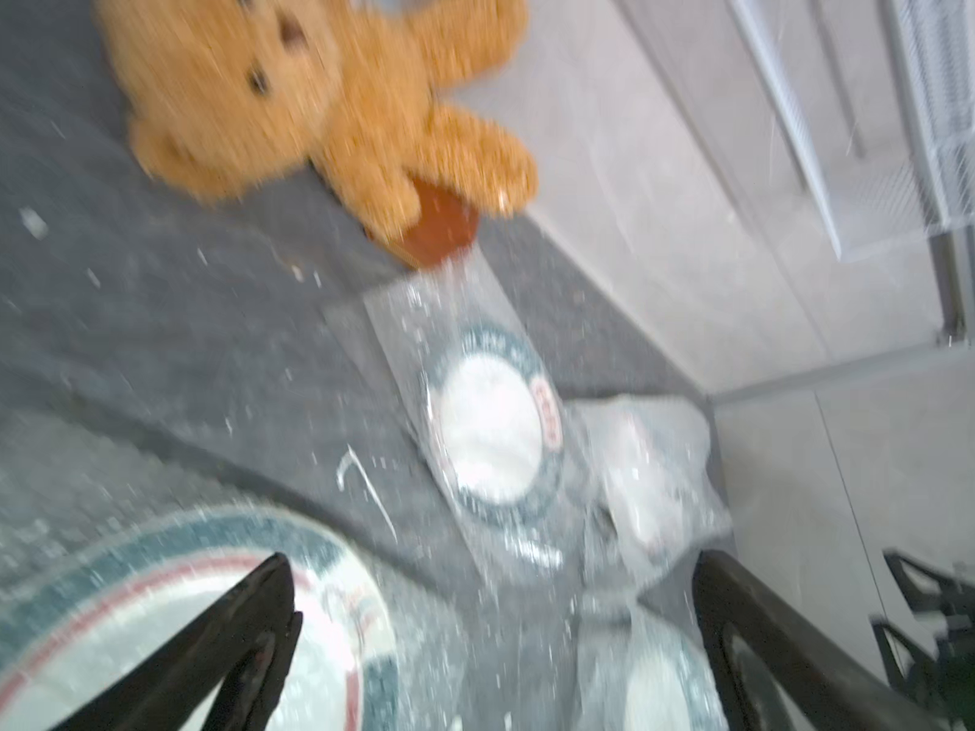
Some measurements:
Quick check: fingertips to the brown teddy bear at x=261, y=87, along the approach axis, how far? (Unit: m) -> 0.215 meters
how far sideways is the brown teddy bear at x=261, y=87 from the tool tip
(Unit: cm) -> left 13.6 centimeters
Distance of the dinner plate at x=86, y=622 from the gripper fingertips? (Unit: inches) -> 8.2 inches
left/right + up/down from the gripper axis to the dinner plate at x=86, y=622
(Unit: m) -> left 0.181 meters; down 0.092 meters
